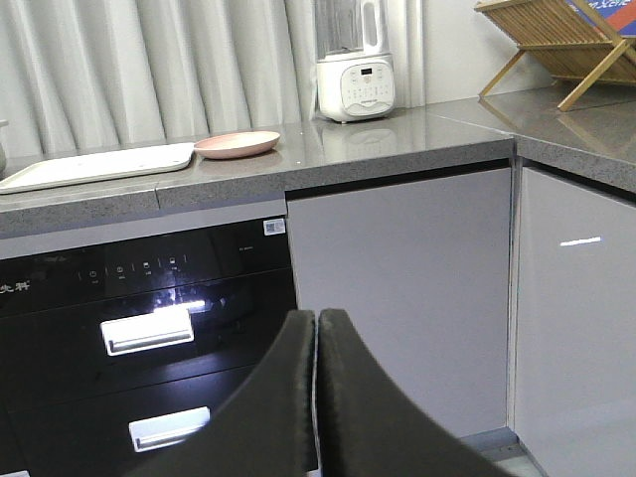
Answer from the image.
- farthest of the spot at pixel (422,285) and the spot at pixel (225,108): spot at pixel (225,108)
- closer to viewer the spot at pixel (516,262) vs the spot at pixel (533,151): spot at pixel (533,151)
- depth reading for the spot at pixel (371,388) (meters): 0.083
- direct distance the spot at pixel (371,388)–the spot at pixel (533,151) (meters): 0.940
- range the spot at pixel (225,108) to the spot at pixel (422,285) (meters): 0.830
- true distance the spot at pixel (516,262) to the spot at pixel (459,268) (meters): 0.121
